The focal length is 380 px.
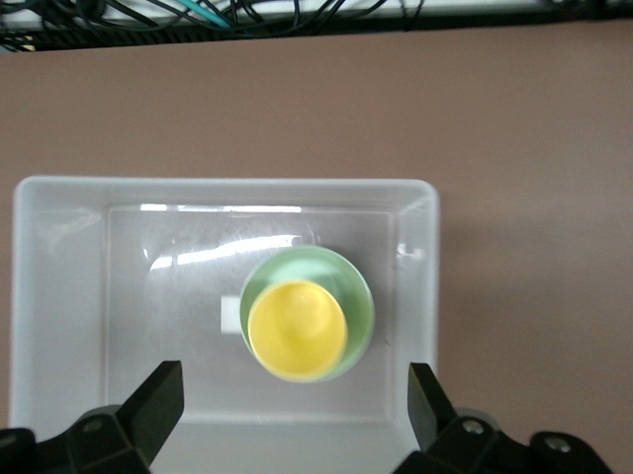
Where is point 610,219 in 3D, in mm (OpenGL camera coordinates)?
(295, 22, -385)

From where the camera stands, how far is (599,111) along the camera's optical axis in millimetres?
386

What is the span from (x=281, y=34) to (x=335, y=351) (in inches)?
12.56

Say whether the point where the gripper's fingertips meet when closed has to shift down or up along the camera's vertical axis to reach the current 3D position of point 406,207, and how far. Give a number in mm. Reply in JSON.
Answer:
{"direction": "up", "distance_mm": 93}

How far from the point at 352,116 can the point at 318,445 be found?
1.054 feet

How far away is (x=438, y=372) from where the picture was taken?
0.387 meters

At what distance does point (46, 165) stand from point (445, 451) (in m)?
0.454

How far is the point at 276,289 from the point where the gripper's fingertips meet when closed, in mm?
145

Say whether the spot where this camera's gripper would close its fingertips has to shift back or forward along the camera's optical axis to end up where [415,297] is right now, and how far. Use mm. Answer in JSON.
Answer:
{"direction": "forward", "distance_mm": 161}

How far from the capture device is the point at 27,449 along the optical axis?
0.097 meters

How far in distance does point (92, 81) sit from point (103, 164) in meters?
0.088

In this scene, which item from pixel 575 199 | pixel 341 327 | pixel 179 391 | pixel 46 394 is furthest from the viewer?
pixel 575 199

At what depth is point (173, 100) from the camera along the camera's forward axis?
15.46 inches

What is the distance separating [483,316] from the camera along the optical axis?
15.22 inches

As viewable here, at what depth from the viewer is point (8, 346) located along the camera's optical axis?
0.393 metres

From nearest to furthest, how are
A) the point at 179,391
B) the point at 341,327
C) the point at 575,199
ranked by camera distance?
the point at 179,391, the point at 341,327, the point at 575,199

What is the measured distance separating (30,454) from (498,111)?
16.94 inches

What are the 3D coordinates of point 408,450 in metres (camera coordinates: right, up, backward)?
(0.078, -0.183, -0.332)

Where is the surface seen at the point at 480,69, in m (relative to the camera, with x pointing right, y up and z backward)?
(0.164, 0.176, -0.389)

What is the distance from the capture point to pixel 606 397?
1.261 ft

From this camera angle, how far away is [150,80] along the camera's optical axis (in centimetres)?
39.4

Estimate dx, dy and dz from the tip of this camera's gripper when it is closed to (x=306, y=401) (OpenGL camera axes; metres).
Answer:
(-0.003, -0.101, -0.224)

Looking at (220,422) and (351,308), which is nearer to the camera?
(351,308)

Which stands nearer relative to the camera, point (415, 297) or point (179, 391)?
point (179, 391)

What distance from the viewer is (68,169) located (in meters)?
0.394

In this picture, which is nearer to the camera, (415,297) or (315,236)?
(415,297)

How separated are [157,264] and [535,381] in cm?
40.3
